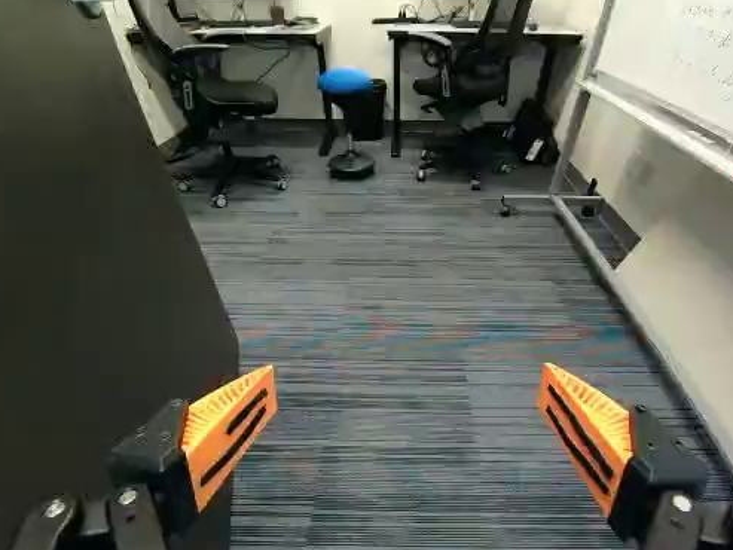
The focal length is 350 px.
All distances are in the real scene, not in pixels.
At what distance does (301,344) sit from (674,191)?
161.6 centimetres

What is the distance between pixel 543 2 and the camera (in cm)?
247.1

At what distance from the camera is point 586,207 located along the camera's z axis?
6.335 feet

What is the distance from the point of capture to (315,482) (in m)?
0.93

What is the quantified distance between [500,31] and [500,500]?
2.12m

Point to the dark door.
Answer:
(42, 265)

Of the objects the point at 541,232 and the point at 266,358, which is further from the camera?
the point at 541,232

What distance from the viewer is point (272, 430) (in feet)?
3.46

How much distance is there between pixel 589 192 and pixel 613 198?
0.740 feet

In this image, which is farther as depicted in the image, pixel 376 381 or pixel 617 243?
pixel 617 243

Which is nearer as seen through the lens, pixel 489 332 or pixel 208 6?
pixel 489 332

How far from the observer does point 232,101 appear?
1928mm

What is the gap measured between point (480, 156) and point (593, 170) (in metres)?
0.85

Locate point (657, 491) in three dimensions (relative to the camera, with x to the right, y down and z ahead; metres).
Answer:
(0.090, 0.067, 0.097)

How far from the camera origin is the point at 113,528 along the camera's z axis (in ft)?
0.32

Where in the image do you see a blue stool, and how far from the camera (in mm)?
[348,82], 2040 mm

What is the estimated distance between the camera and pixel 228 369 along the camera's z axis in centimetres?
112.6

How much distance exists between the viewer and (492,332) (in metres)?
1.29

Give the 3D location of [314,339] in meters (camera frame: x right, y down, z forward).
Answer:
(-0.190, 0.239, 1.318)
